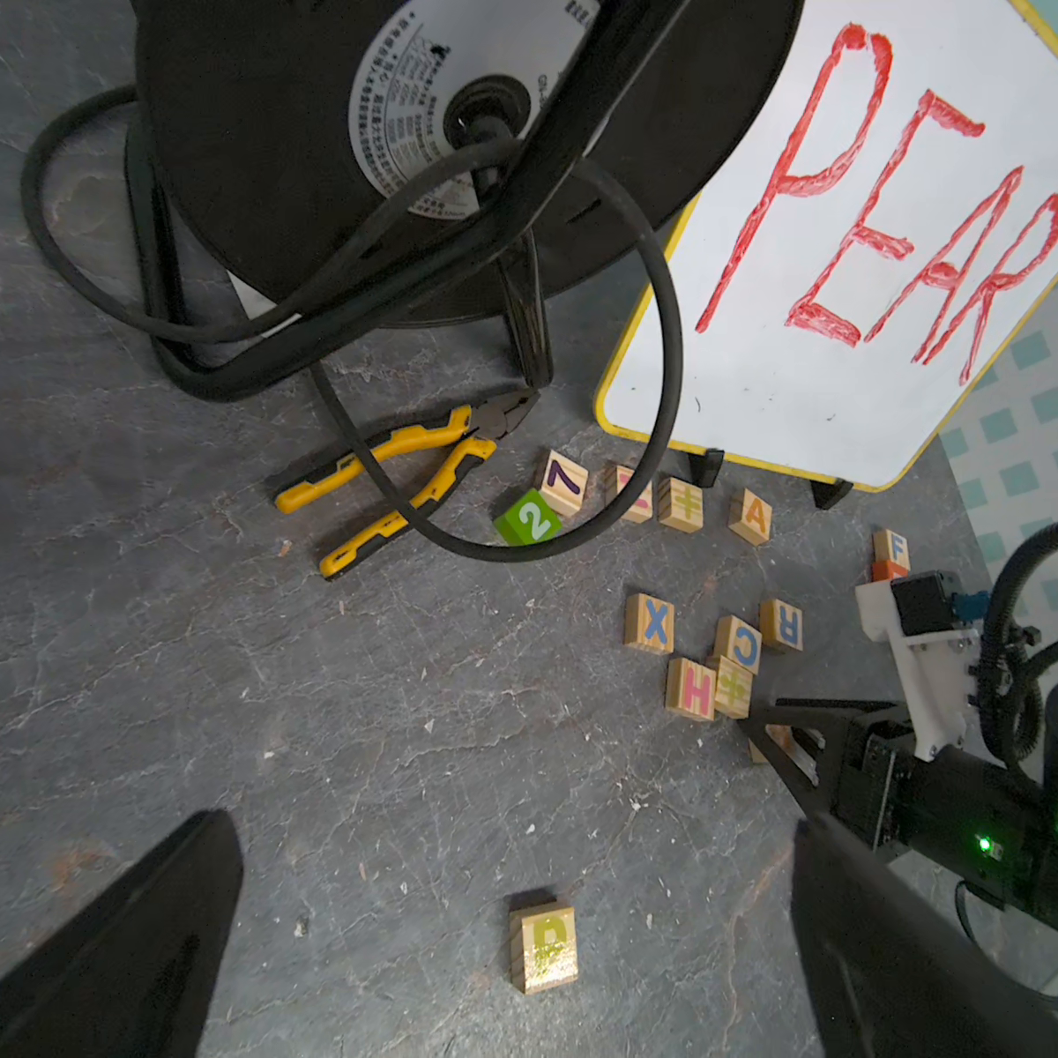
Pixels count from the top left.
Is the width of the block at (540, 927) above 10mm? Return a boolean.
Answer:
True
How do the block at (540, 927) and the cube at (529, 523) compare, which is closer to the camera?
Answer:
block
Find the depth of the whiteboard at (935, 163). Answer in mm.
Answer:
354
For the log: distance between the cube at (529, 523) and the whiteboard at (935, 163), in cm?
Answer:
31.6
